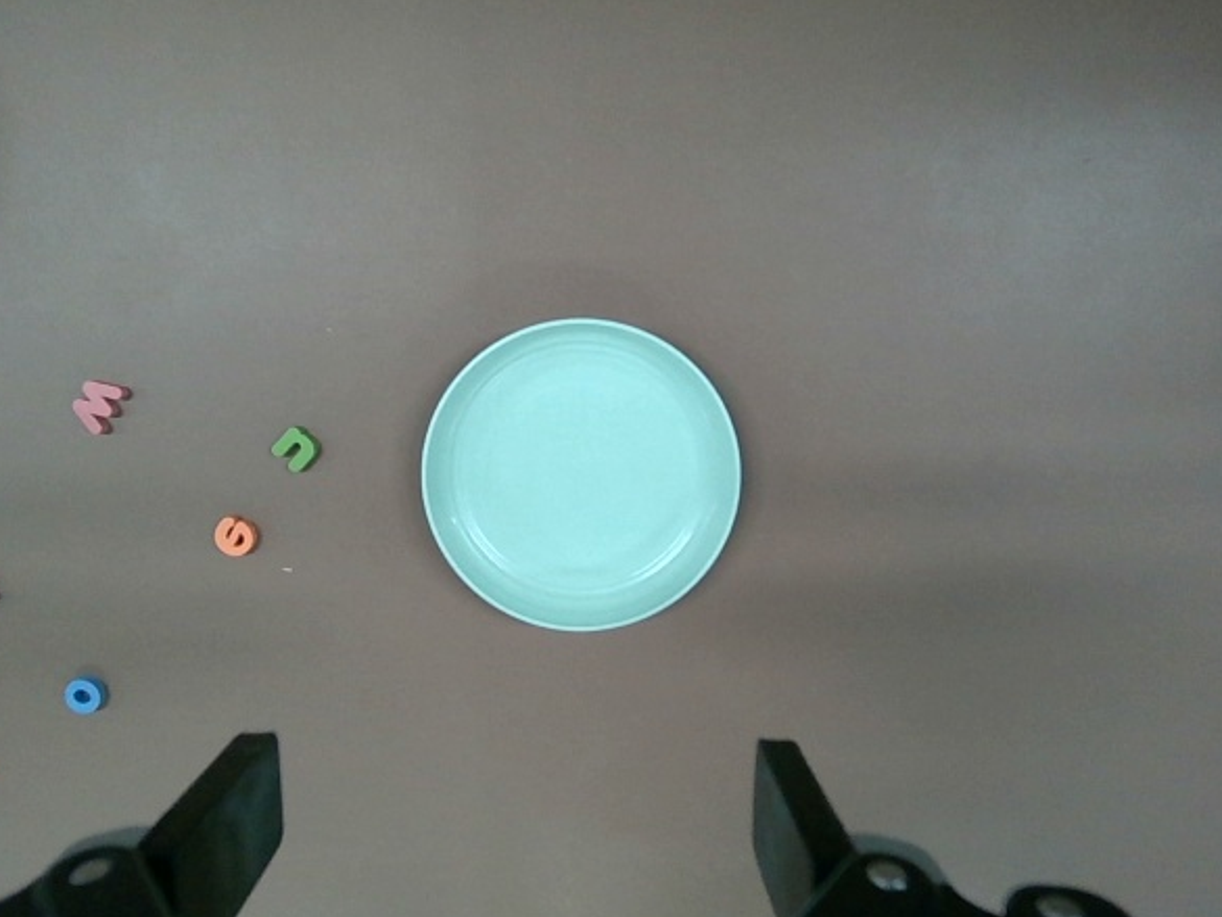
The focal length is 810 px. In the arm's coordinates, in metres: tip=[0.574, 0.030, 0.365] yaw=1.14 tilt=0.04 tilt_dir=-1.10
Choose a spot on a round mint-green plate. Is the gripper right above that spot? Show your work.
Round mint-green plate: at (579, 448)
Where the gripper would land: (570, 470)
Gap right in the image ≈ 0.005 m
Gap up in the image ≈ 0.015 m
Image right, in the arm's axes = (cos(yaw), sin(yaw)) = (cos(1.14), sin(1.14)) = (0.418, 0.909)
Image up, in the arm's axes = (-sin(yaw), cos(yaw)) = (-0.909, 0.418)
Move = gap right × image right + gap up × image up = 0.005 × (0.418, 0.909) + 0.015 × (-0.909, 0.418) = (-0.012, 0.011) m
Target = tip + move = (0.574, 0.030) + (-0.012, 0.011) = (0.562, 0.041) m
Distance to move = √((-0.012)² + 0.011²) = 0.016 m
Lined up (within 0.02 m)? 0.016 < 0.02, so yes
